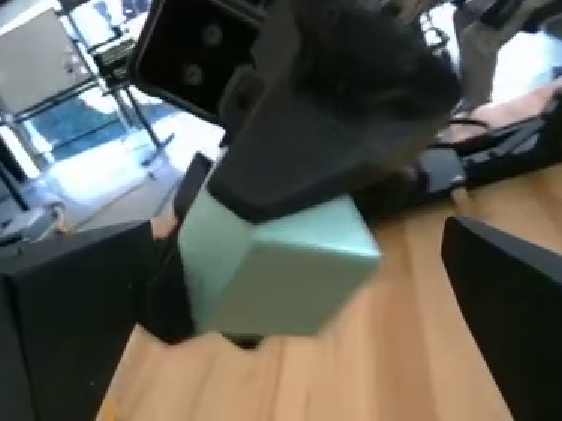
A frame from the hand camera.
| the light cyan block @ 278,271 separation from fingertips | 1 cm |
